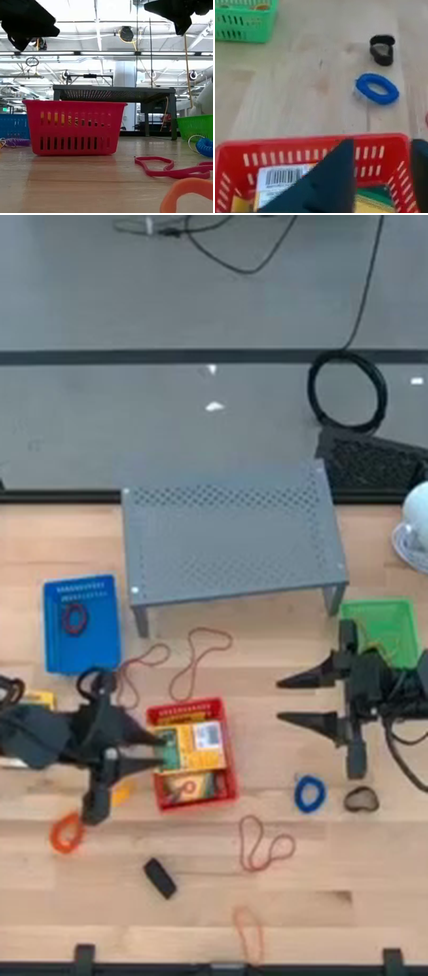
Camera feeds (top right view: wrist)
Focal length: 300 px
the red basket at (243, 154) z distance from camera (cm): 24.4
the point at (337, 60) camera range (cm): 39.9
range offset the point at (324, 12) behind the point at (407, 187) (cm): 24.7
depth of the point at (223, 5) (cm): 47.2
